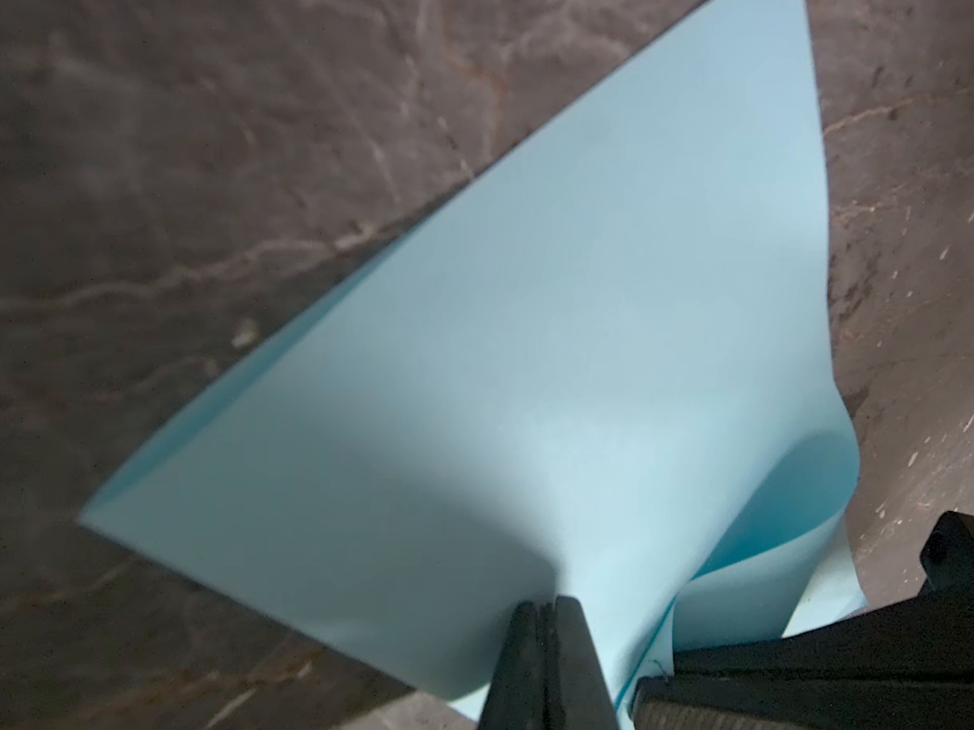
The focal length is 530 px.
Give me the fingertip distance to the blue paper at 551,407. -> 0.044 m
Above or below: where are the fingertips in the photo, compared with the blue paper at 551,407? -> below
